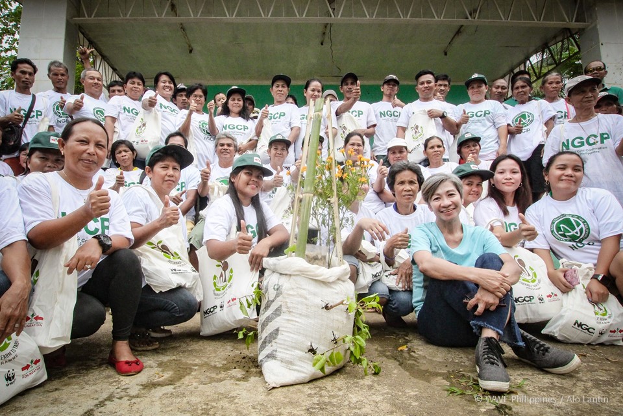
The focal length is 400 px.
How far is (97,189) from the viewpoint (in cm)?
205

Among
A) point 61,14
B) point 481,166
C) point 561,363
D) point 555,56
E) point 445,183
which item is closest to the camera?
point 561,363

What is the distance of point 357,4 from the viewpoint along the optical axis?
25.9 ft

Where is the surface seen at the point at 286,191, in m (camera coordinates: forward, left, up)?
(3.87, 0.24, 0.16)

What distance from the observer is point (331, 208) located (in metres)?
2.37

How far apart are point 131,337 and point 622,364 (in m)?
3.08

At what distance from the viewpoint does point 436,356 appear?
8.09ft

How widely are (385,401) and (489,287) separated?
879 millimetres

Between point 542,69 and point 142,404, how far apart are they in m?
11.2

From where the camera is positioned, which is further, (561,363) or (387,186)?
(387,186)

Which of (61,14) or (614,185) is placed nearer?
(614,185)

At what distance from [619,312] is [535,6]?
7.40m

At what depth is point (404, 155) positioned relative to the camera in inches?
170

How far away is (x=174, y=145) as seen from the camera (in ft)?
9.77

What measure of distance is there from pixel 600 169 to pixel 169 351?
4161 millimetres

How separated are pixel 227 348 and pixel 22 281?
124 cm

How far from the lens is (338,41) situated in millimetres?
8742

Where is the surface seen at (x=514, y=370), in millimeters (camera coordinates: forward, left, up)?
(2244, -1149, -914)

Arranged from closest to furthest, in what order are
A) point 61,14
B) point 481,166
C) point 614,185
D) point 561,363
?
point 561,363
point 614,185
point 481,166
point 61,14

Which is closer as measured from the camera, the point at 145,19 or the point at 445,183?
the point at 445,183

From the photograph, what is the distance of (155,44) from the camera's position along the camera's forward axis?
8781 mm

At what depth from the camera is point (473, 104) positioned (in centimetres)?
525

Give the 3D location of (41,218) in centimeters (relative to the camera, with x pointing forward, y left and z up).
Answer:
(206, 140, -6)
